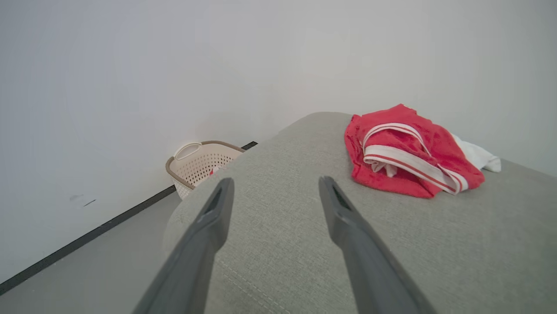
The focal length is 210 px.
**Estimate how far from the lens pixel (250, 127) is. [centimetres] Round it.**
108 centimetres

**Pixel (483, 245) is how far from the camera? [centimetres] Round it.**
23 centimetres

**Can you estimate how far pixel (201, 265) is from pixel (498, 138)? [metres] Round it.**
0.77 metres

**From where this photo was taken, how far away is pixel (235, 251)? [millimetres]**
246 millimetres

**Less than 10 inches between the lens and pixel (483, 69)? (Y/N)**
N

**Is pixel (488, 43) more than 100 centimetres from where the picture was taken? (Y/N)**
N

